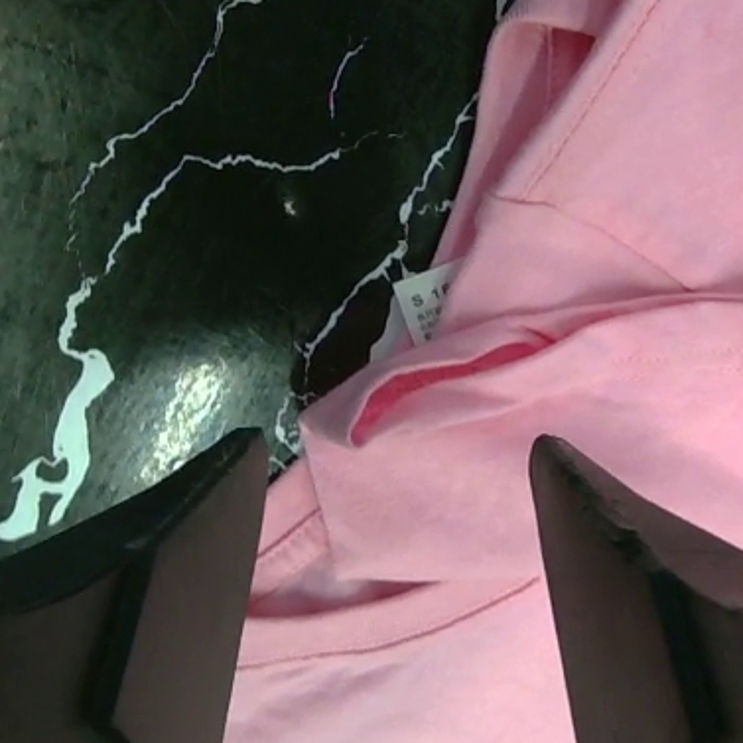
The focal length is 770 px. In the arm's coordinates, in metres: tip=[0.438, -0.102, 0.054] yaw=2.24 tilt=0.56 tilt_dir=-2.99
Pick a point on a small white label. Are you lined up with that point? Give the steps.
Small white label: pixel (420, 292)
Where the gripper would land: (372, 414)
Gap right in the picture ~ 0.016 m
Gap up in the picture ~ 0.020 m
Picture right, in the arm's axes = (cos(yaw), sin(yaw)) = (cos(2.24), sin(2.24)) = (-0.620, 0.784)
Picture up, in the arm's axes = (-sin(yaw), cos(yaw)) = (-0.784, -0.620)
Move = gap right * picture right + gap up * picture up = 0.016 * (-0.620, 0.784) + 0.020 * (-0.784, -0.620) = (-0.026, 0.000) m
New position = tip + move = (0.438, -0.102) + (-0.026, 0.000) = (0.412, -0.102) m
Distance to move = sqrt((-0.026)**2 + 0.000**2) = 0.026 m
Lined up (within 0.02 m)? 0.026 >= 0.02, so no
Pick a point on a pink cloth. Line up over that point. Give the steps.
Pink cloth: pixel (742, 280)
Where the gripper would land: (372, 414)
Gap right in the picture ~ 0.102 m
Gap up in the picture ~ 0.020 m
Picture right, in the arm's axes = (cos(yaw), sin(yaw)) = (cos(2.24), sin(2.24)) = (-0.620, 0.784)
Picture up, in the arm's axes = (-sin(yaw), cos(yaw)) = (-0.784, -0.620)
Move = gap right * picture right + gap up * picture up = 0.102 * (-0.620, 0.784) + 0.020 * (-0.784, -0.620) = (-0.079, 0.068) m
New position = tip + move = (0.438, -0.102) + (-0.079, 0.068) = (0.359, -0.034) m
Distance to move = sqrt((-0.079)**2 + 0.068**2) = 0.104 m
Lined up before the move (within 0.02 m)? 0.104 >= 0.02, so no
